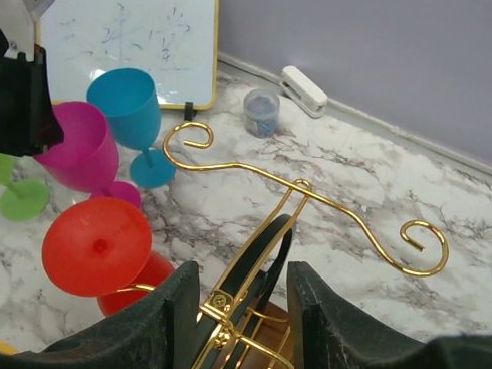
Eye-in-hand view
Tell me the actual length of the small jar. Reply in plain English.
It measures roughly 3.0 inches.
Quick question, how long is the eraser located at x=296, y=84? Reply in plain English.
I'd put the eraser located at x=296, y=84 at 4.0 inches.
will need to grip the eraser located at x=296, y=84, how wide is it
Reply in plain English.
Around 1.7 inches across.
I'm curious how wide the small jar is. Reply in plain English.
It measures about 2.1 inches.
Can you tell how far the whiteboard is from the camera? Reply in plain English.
It's 25.5 inches away.
